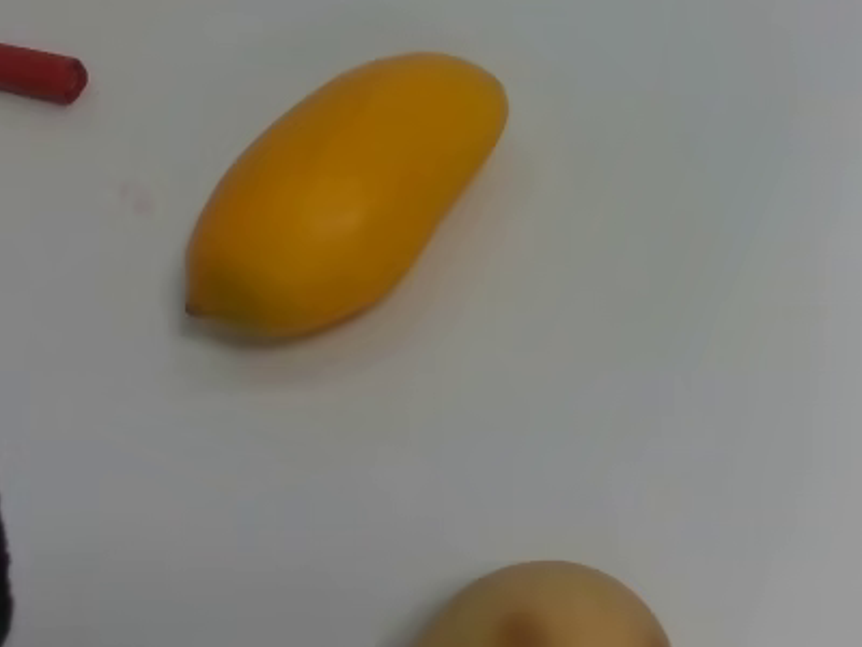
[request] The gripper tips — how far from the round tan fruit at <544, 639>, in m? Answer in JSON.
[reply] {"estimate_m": 0.207}
